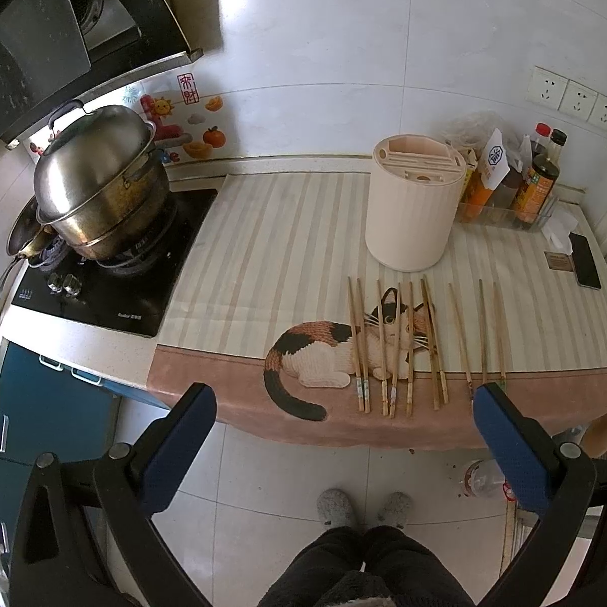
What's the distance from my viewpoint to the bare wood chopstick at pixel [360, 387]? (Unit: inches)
Approximately 17.6 inches.

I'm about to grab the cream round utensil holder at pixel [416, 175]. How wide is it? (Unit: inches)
Approximately 5.5 inches.

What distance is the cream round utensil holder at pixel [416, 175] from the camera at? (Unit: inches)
Approximately 15.9 inches.

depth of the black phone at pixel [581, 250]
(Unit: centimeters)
Approximately 56.9 centimeters.

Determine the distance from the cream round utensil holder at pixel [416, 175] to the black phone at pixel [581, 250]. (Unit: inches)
Approximately 19.6 inches.

